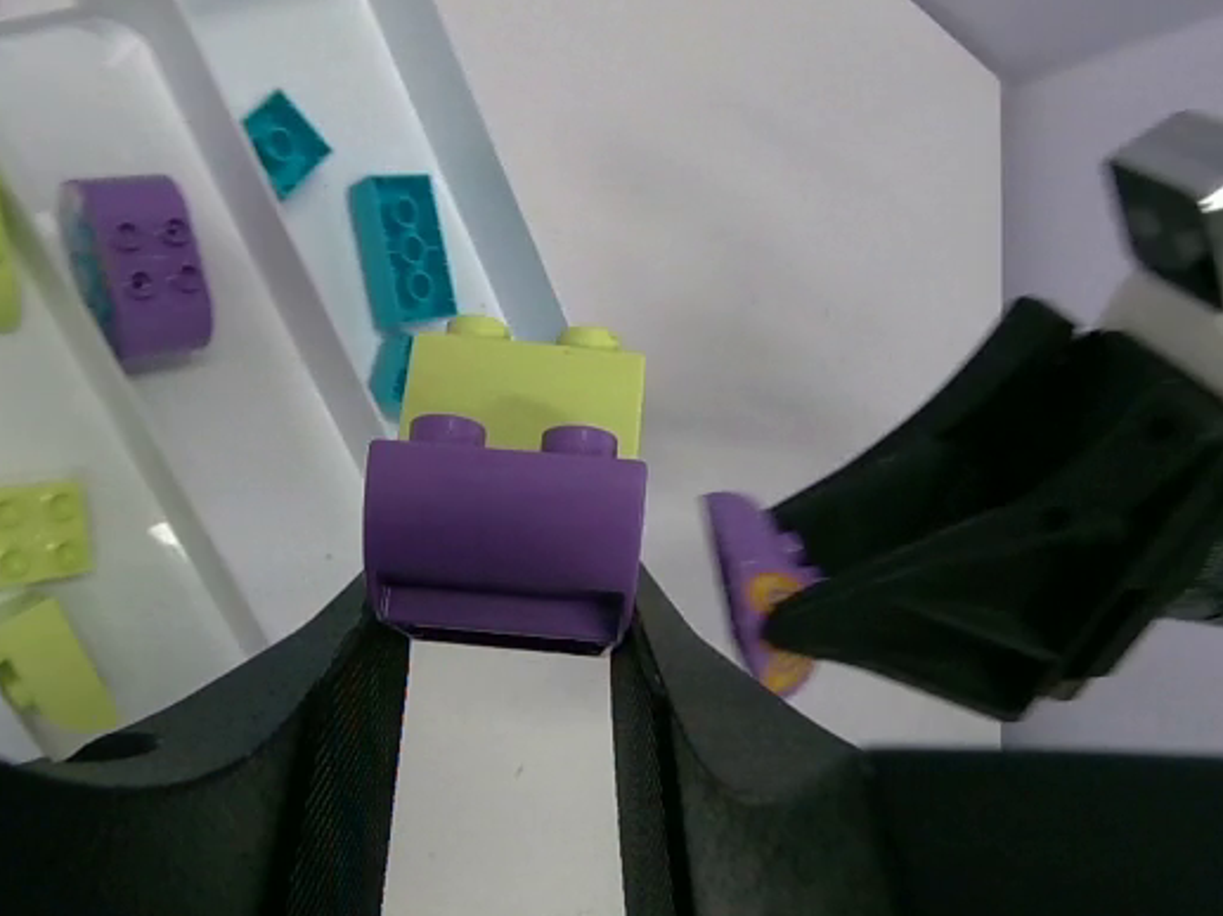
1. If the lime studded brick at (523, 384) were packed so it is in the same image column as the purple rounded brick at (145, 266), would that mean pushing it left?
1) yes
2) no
1
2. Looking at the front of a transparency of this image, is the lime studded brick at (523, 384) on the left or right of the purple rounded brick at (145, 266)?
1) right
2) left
1
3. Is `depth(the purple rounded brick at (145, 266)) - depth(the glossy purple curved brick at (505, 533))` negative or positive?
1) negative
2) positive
2
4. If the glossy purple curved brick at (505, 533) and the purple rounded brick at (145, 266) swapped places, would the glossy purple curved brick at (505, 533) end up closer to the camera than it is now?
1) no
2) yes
1
